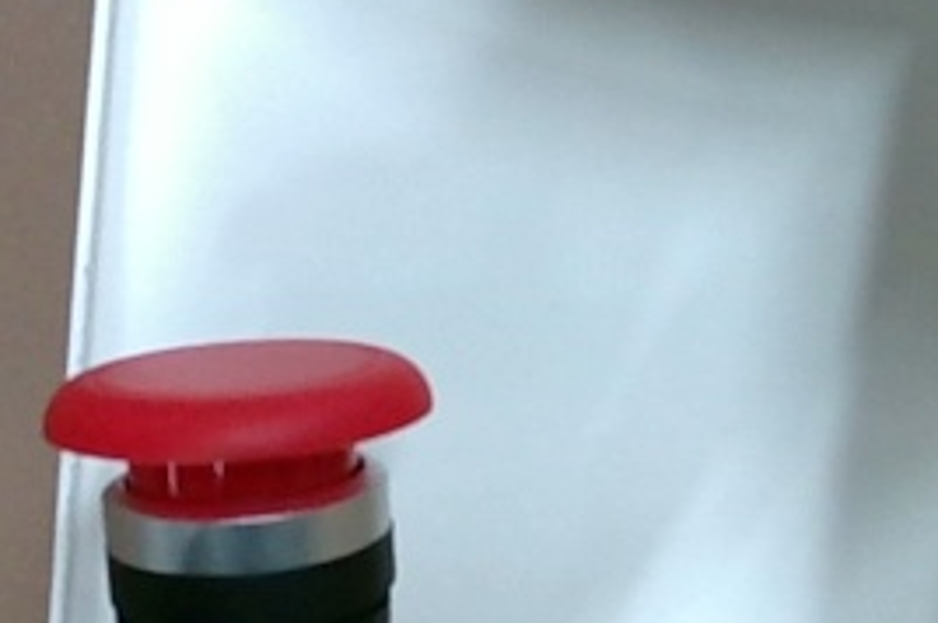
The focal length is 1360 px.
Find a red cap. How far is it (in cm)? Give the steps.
Location: (236, 425)
Endpoints: (58, 444), (421, 414)
Apparent size = √((421 − 58)² + (444 − 414)²) = 364 px
True size ≈ 3.7 cm
Depth = focal length × true size / apparent size = 1360 × 3.7 / 364 = 13.8 cm
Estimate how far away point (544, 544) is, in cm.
21.3
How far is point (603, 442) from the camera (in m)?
0.210
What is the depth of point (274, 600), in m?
0.133
